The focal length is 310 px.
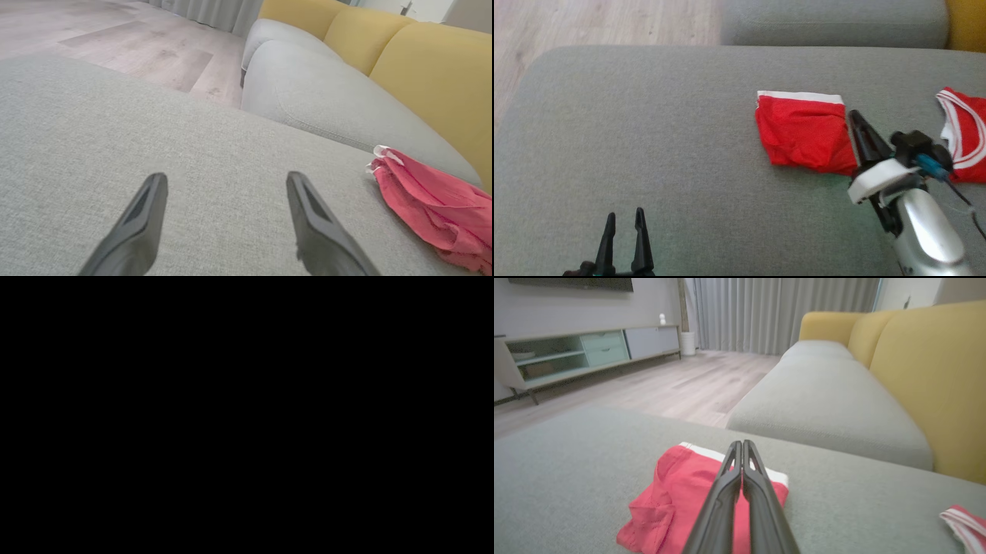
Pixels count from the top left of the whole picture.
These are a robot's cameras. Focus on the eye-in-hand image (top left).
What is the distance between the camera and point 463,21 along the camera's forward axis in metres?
1.624

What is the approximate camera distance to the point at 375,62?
67.40 inches

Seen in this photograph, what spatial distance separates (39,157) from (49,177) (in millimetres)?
26

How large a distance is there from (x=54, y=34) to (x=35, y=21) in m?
0.230

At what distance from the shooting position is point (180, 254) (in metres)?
0.196

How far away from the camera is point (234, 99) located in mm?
1669

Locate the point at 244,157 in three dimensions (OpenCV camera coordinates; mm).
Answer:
(-1, 21, 329)

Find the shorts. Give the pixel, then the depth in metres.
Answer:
(462, 225), 0.269 metres

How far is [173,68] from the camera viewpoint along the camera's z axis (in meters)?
1.773

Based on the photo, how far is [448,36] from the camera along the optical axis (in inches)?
47.45

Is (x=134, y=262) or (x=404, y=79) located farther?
(x=404, y=79)

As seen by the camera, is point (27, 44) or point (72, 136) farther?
point (27, 44)

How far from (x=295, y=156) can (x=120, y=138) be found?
0.656 feet

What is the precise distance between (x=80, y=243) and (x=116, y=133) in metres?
0.134

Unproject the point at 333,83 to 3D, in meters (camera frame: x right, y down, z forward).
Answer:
(0.264, -0.166, 0.962)

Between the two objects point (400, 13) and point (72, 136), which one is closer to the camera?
point (72, 136)

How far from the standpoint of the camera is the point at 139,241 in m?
0.074

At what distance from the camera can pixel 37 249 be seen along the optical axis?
0.166 meters
